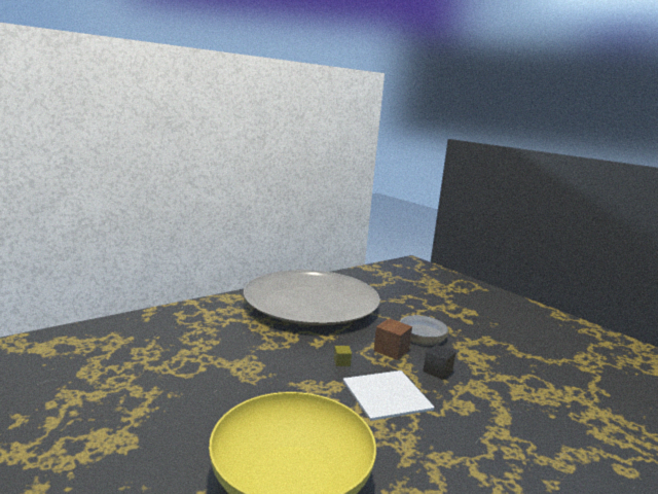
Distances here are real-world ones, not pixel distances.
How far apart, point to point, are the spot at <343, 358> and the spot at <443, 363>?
approx. 14 cm
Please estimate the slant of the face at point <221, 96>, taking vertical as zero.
approx. 0°
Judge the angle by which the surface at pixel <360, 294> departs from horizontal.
approx. 25°
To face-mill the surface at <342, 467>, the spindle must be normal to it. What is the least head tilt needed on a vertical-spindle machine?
approx. 25°
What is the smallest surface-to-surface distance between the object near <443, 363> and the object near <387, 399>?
approx. 3 cm
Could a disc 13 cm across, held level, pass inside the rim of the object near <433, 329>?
no
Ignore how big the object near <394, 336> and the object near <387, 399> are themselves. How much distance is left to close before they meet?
approx. 4 cm
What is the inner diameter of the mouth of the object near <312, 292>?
approx. 25 cm
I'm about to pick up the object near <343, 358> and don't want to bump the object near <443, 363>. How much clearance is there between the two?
approx. 11 cm
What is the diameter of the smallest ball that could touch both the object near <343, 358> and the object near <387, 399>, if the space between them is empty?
approx. 3 cm
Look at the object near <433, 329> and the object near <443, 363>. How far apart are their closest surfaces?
approx. 5 cm
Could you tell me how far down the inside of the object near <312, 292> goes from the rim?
approx. 2 cm
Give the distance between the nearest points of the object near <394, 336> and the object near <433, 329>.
approx. 2 cm
